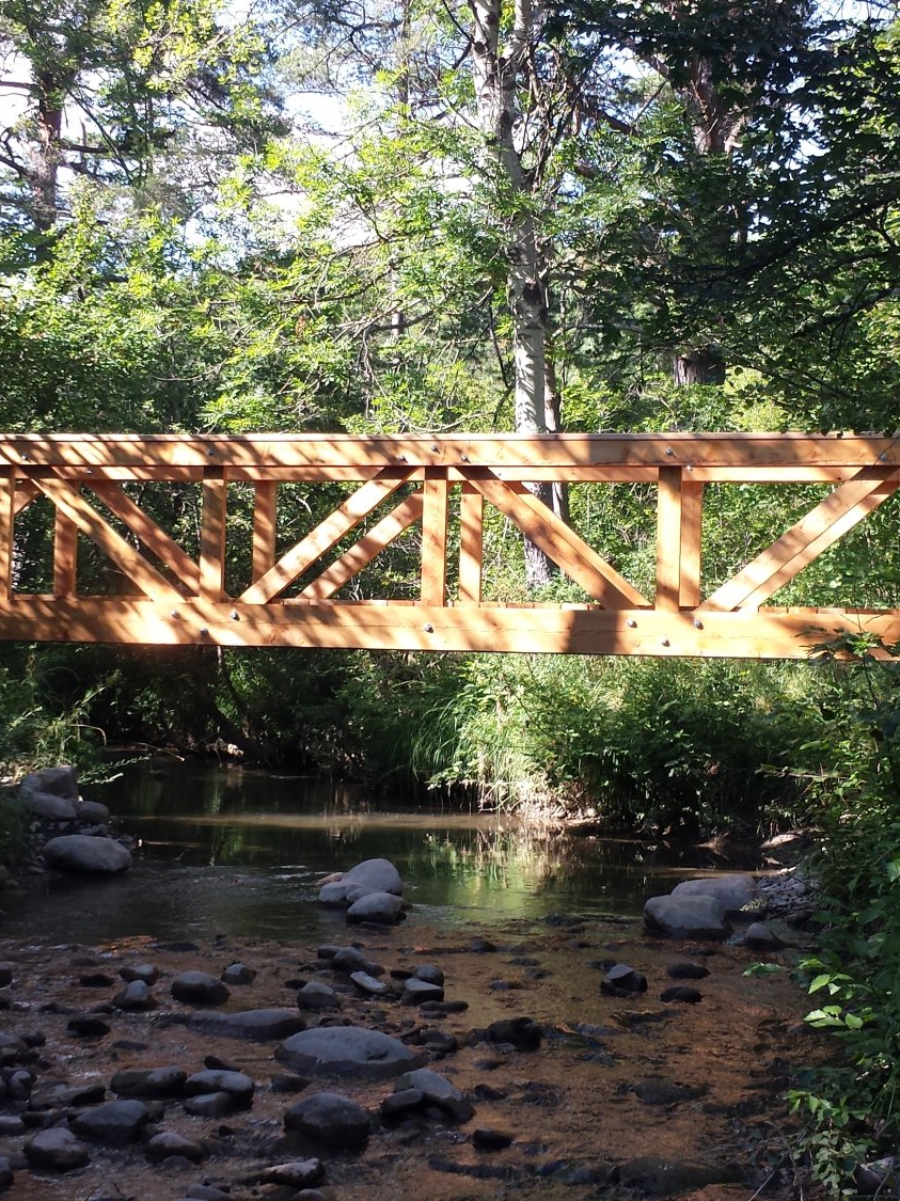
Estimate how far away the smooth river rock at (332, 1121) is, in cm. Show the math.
Endpoints: (283, 1115), (371, 1126)
Physical size ≈ 26.2 cm
Size in pixels = √((371 − 283)² + (1126 − 1115)²) = 89 px
Focal length ≈ 1660 px
Distance from the camera = focal length × physical size ÷ size in pixels = 1660 × 26.2 ÷ 89 = 488.7 cm
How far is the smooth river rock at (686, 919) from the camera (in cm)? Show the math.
Endpoints: (643, 917), (725, 917)
Physical size ≈ 39.5 cm
Size in pixels = 725 − 643 = 82 px
Distance from the camera = focal length × physical size ÷ size in pixels = 1660 × 39.5 ÷ 82 = 799.6 cm
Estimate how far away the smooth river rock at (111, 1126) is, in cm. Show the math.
Endpoints: (72, 1130), (150, 1116)
Physical size ≈ 23.4 cm
Size in pixels = √((150 − 72)² + (1130 − 1116)²) = 79 px
Distance from the camera = focal length × physical size ÷ size in pixels = 1660 × 23.4 ÷ 79 = 491.7 cm
